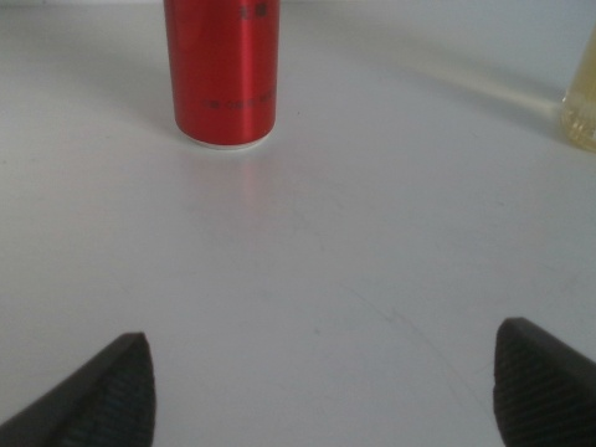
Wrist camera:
- the can at pixel column 222, row 68 observed depth: 29.0 cm
- pixel column 535, row 399-to-pixel column 482, row 54 depth gap: 36.1 cm
- range to pixel column 179, row 229: 26.7 cm
- real distance the can at pixel column 222, row 68 to pixel column 179, row 229: 8.7 cm
- pixel column 332, row 46 camera distance: 45.2 cm
- distance from camera to pixel column 571, row 335: 23.2 cm
- farther target (pixel column 248, row 278, pixel column 169, row 85): Pixel column 169, row 85
- Euclidean distance pixel column 482, row 54 to pixel column 332, row 46: 12.4 cm
